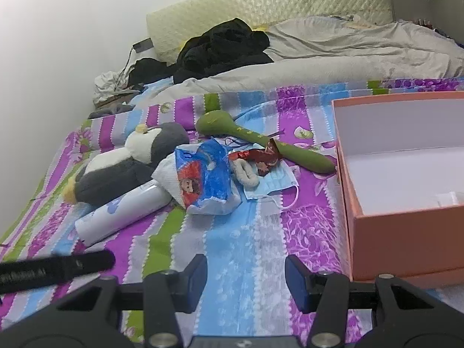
[request] Before I pick it up, is the white roll seen at (122, 209) wider than 20 mm?
(A) Yes
(B) No
[reply] A
[request] Estimate the distance from the camera to the open pink box seen at (438, 233).
(A) 201 mm
(B) 117 mm
[reply] A
